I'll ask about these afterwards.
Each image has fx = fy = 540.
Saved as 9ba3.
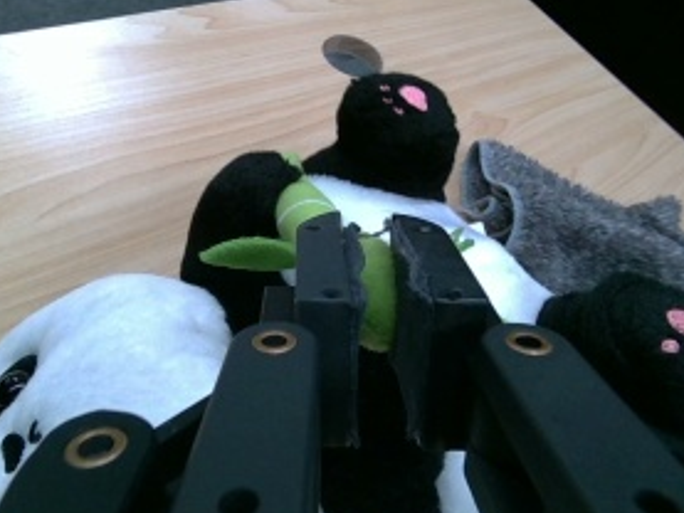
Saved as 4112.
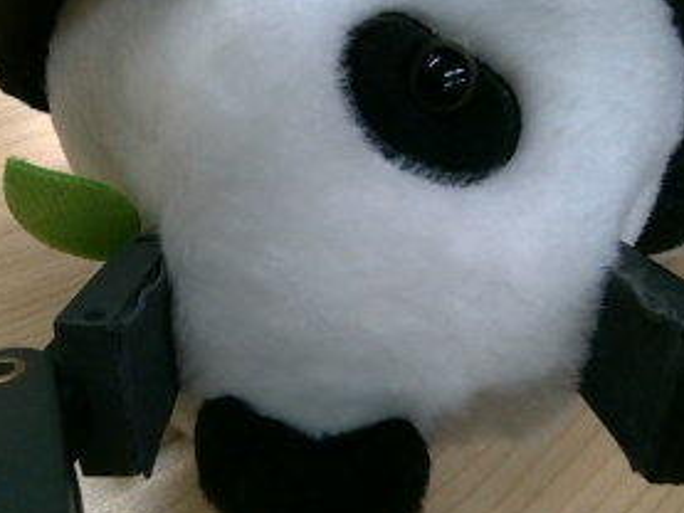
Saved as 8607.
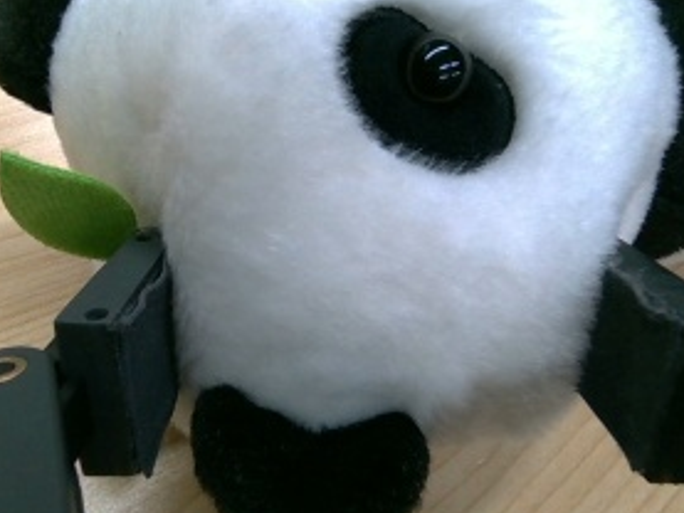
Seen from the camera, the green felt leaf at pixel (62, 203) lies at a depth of 3.6 inches.
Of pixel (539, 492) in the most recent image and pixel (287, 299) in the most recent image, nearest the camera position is pixel (287, 299) in the most recent image.
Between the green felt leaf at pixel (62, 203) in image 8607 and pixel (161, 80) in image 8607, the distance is 1.1 inches.
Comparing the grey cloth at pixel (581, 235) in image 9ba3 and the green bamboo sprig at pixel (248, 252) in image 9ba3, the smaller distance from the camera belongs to the green bamboo sprig.
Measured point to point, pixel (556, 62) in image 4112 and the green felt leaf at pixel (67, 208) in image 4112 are 3.2 inches apart.
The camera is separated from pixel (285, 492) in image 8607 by 3.3 inches.
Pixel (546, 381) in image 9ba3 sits 2.6 inches from the camera.
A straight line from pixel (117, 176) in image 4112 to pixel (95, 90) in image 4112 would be 0.9 inches long.
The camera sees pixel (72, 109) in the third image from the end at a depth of 12.1 inches.
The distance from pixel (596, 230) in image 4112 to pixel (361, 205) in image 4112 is 1.5 inches.
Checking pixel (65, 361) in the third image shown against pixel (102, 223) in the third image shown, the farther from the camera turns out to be pixel (102, 223) in the third image shown.
